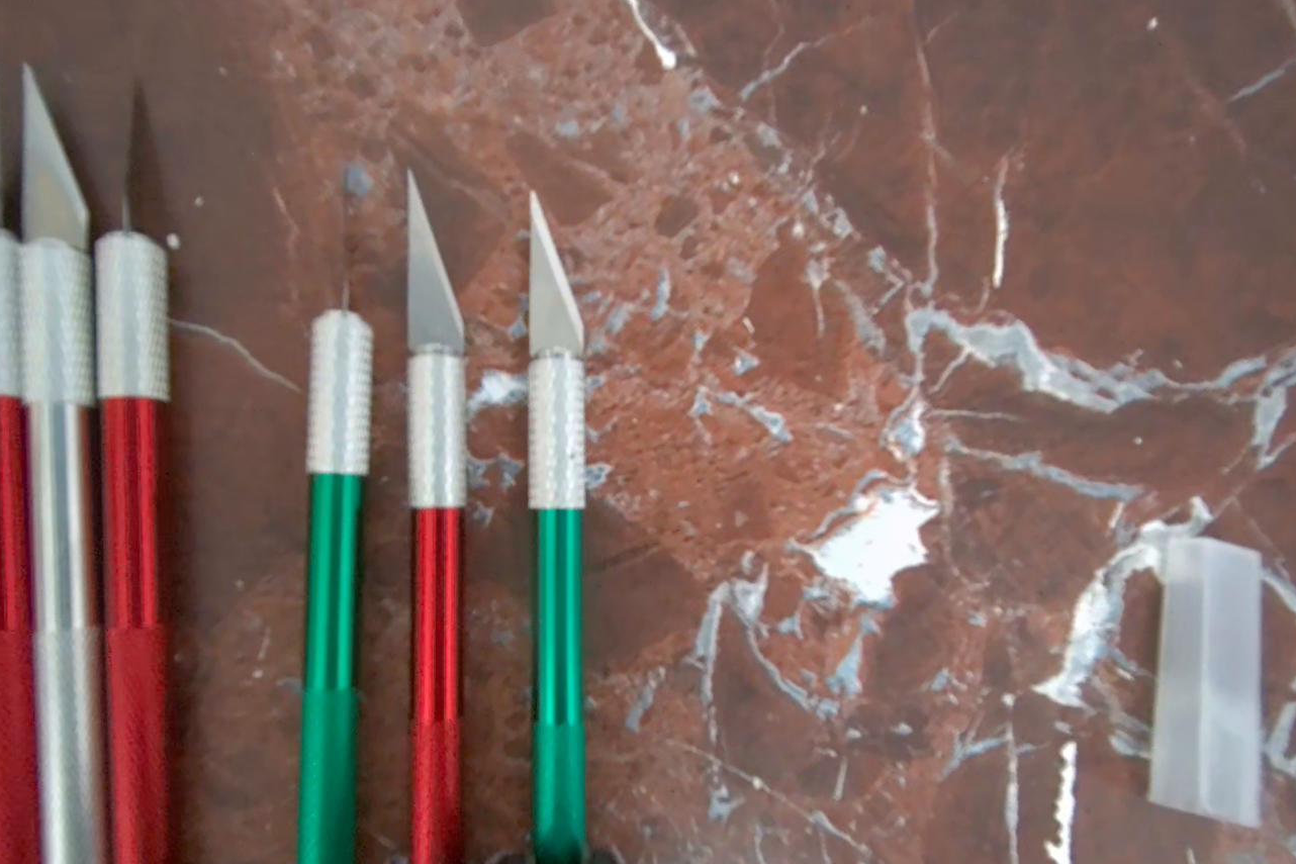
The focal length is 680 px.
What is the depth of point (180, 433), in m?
0.096
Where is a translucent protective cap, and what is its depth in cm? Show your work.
Location: (1204, 779)
Edges: (1157, 679), (1260, 684)
Span in the image = √((1260 − 1157)² + (684 − 679)²) = 103 px
Real span ≈ 1.6 cm
Distance = focal length × real span / span in the image = 680 × 1.6 / 103 = 10.6 cm
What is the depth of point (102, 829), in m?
0.087
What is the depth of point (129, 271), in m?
0.089
